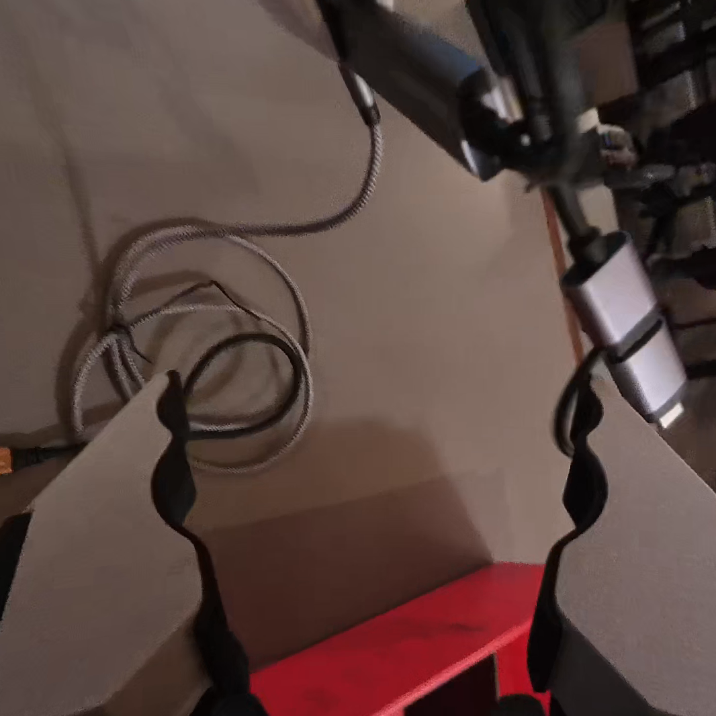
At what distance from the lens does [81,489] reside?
92 millimetres

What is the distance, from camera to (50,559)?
0.078 m

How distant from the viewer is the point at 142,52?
29.2 centimetres

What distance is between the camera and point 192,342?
28.2 cm

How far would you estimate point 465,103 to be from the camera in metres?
0.101

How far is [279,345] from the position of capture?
0.289m

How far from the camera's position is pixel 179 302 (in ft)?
0.926

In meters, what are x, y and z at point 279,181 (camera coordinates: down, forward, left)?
(-0.101, 0.336, 0.045)

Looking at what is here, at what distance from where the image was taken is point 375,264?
0.378 metres

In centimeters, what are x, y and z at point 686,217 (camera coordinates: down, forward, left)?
(-69.1, 275.8, -167.8)

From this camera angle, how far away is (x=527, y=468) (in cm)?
46.7

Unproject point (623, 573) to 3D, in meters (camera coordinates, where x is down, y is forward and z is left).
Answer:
(0.031, 0.071, -0.038)
